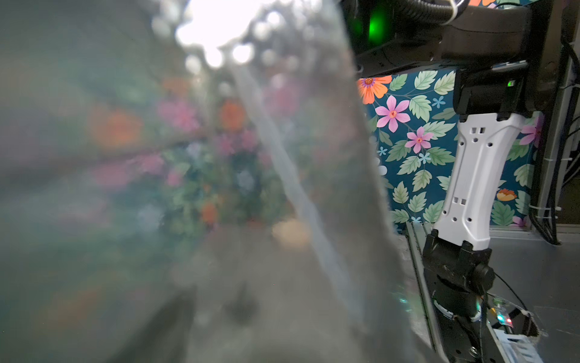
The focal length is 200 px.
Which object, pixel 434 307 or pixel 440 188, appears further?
pixel 440 188

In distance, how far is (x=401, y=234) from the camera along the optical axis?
2.204ft

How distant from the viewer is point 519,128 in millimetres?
276

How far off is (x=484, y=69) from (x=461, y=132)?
8.3cm

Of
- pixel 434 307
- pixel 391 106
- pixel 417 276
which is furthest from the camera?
pixel 391 106

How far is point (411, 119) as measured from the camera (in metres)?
0.578

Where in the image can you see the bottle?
(219, 188)

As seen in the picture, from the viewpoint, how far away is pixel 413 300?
0.441m

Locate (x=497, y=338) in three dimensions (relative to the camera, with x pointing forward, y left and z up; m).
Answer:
(0.336, -0.363, -0.242)

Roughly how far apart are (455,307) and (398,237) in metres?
0.269

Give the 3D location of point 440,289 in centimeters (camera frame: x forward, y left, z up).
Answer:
(38.5, -30.8, -19.1)

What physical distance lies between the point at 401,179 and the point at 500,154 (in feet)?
1.187

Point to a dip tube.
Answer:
(292, 182)

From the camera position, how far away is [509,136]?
0.279 m

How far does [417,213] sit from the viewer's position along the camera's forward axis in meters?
0.653

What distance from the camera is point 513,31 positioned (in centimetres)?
25.5

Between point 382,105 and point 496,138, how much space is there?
1.132 ft

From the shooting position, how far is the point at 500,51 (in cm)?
25.3

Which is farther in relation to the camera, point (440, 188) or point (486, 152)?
point (440, 188)
